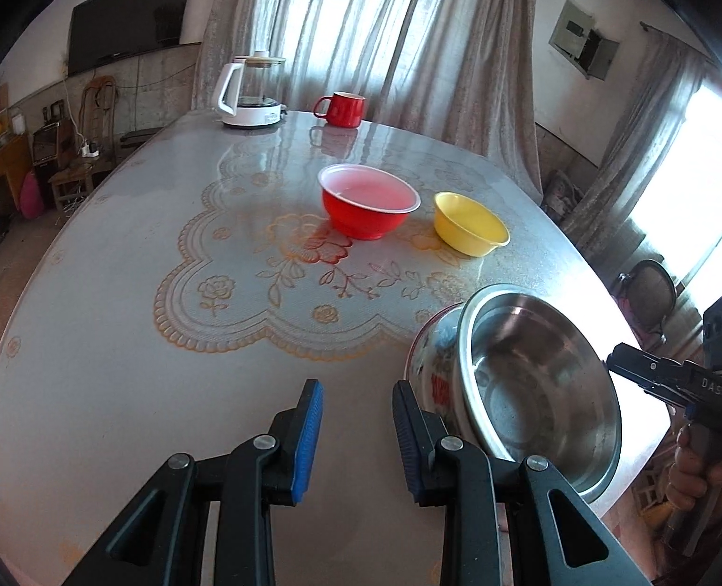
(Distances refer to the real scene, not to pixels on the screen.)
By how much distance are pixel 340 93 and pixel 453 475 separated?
77.3 cm

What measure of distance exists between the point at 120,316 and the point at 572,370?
0.390m

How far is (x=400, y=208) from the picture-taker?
1.058 feet

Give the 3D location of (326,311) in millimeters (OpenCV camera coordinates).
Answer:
(-28, 15, 236)

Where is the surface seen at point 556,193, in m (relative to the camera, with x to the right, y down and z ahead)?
(1.775, -0.938, 2.076)

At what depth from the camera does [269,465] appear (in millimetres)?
69

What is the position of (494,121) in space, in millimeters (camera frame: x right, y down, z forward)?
(840, -1100, 1453)

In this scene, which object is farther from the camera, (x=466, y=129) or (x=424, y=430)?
(x=466, y=129)

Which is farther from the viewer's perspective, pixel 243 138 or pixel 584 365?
pixel 243 138

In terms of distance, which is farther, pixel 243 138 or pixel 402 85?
pixel 402 85

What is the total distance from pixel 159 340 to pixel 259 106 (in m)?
0.524

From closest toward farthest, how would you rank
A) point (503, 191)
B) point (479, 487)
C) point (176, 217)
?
point (479, 487)
point (176, 217)
point (503, 191)

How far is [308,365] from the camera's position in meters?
0.197

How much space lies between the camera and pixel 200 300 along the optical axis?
20.8cm

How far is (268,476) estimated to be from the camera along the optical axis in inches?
2.56

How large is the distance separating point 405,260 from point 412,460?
0.254m

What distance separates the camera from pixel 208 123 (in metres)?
0.508

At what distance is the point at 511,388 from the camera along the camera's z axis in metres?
0.211

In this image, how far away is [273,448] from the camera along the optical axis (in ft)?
0.237

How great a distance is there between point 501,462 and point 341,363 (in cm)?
14.9

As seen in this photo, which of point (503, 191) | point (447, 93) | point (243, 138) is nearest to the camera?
point (243, 138)

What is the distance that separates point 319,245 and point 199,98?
70.23 inches

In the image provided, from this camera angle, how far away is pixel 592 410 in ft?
0.562
